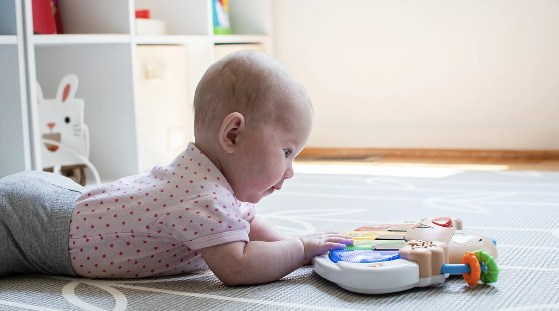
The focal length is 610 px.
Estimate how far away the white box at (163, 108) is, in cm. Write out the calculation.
Edges: (162, 45), (166, 164)
Actual span ≈ 35.2 cm
Span in the image = √((166 − 162)² + (164 − 45)²) = 119 px
Distance = focal length × actual span ÷ span in the image = 610 × 35.2 ÷ 119 = 180.4 cm
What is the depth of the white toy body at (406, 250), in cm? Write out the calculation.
Edges: (312, 263), (497, 248)
Actual span ≈ 22.0 cm
Span in the image = √((497 − 312)² + (263 − 248)²) = 186 px
Distance = focal length × actual span ÷ span in the image = 610 × 22.0 ÷ 186 = 72.2 cm
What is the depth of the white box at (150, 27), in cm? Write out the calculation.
Edges: (135, 27), (166, 27)
Actual span ≈ 9.0 cm
Span in the image = 166 − 135 = 31 px
Distance = focal length × actual span ÷ span in the image = 610 × 9.0 ÷ 31 = 177.1 cm
